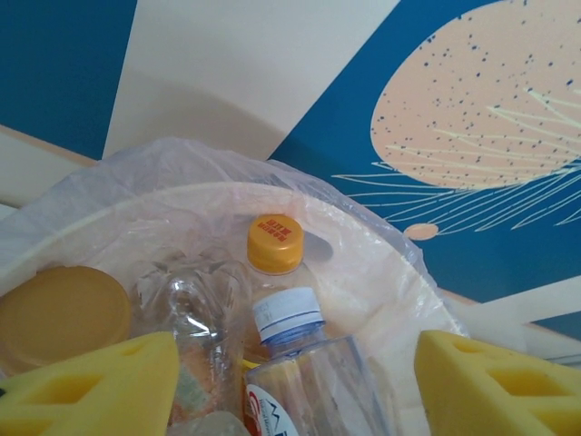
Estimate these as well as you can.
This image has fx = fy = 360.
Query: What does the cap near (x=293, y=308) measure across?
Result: 0.018 metres
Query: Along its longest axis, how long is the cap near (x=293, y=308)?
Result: 0.030 metres
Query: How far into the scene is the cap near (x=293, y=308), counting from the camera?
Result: 0.165 metres
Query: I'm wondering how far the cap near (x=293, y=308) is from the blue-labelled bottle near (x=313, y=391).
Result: 0.036 metres
